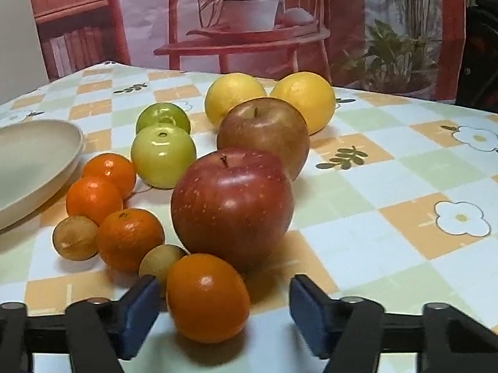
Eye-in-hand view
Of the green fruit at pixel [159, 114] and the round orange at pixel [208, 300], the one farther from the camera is the green fruit.
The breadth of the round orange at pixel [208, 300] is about 3 cm.
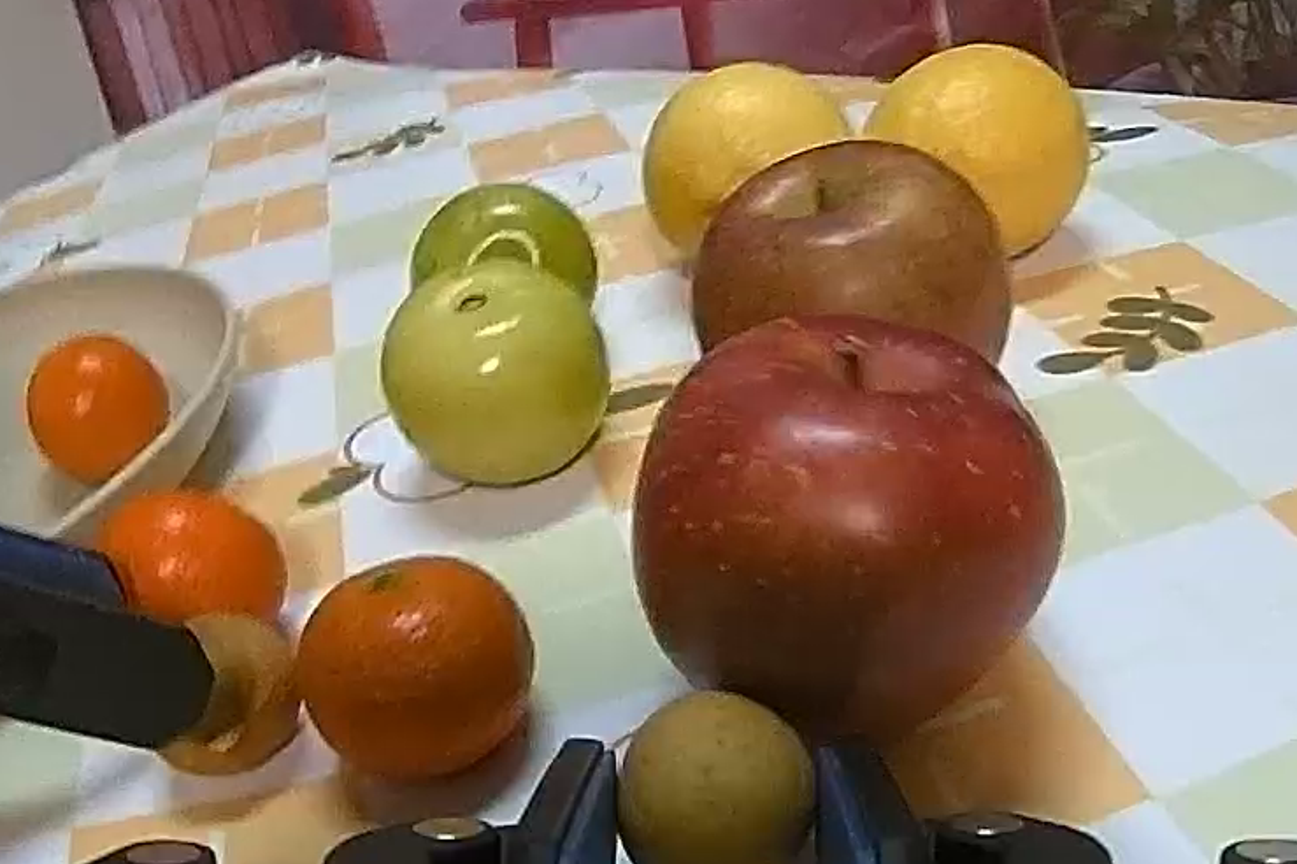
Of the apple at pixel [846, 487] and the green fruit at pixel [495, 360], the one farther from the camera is the green fruit.
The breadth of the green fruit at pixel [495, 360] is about 5 cm.
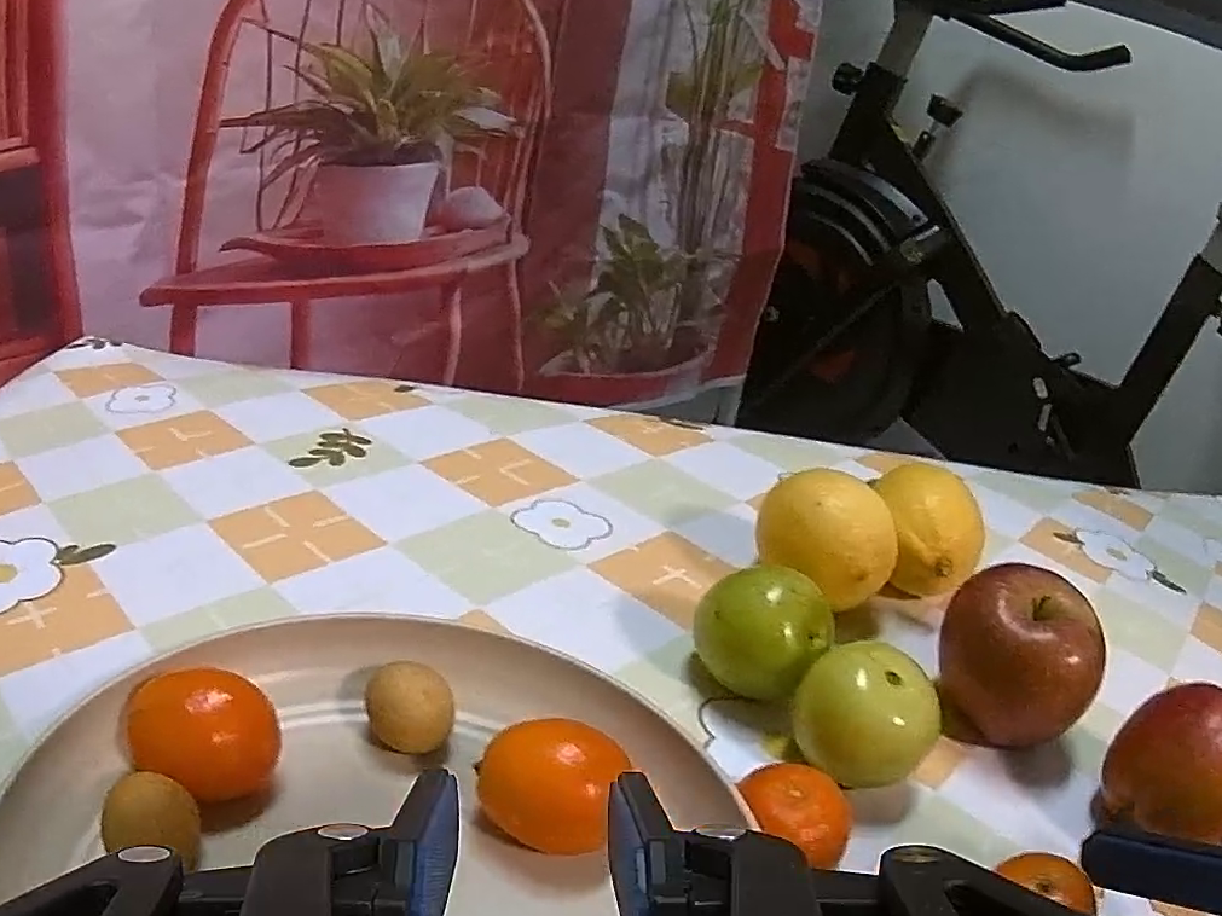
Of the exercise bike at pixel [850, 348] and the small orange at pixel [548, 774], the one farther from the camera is the exercise bike.
